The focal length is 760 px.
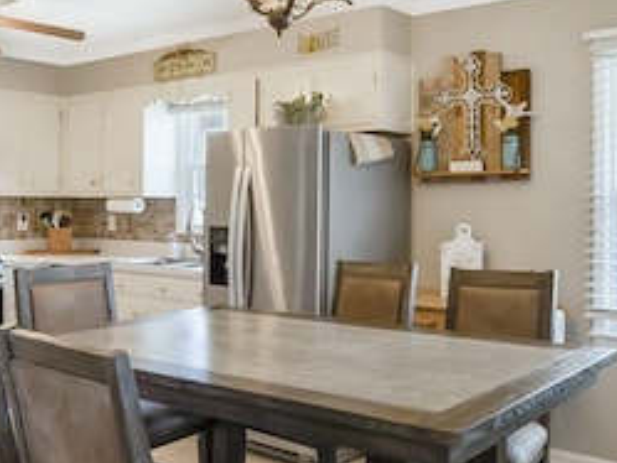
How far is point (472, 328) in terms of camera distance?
289 cm

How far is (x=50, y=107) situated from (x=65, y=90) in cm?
19

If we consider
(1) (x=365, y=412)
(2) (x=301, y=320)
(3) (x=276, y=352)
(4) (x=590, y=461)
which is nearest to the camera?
(1) (x=365, y=412)

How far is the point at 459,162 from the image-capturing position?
3991 millimetres

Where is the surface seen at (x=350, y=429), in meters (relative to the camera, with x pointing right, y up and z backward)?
(0.09, -0.41, -1.60)

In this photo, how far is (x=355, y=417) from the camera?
1.59m

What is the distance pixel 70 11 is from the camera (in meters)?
4.73

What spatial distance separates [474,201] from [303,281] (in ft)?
3.41

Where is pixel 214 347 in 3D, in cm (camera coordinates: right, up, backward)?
(-28, -35, -230)

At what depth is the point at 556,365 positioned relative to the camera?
200 centimetres

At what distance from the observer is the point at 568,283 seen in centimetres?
377

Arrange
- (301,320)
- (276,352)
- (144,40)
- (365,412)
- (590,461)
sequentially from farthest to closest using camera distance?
(144,40), (590,461), (301,320), (276,352), (365,412)

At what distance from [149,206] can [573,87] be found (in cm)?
343

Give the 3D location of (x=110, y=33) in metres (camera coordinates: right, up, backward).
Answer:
(-1.37, 1.39, -5.32)

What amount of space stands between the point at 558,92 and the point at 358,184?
1130mm

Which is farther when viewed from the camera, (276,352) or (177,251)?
(177,251)

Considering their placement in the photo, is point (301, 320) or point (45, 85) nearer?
point (301, 320)

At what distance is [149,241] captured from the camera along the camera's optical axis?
5924 mm

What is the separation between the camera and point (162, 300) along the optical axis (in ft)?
16.2

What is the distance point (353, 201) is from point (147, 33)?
2283 mm

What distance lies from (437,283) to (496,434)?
8.58 feet

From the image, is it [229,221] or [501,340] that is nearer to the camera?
[501,340]

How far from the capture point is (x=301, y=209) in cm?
384
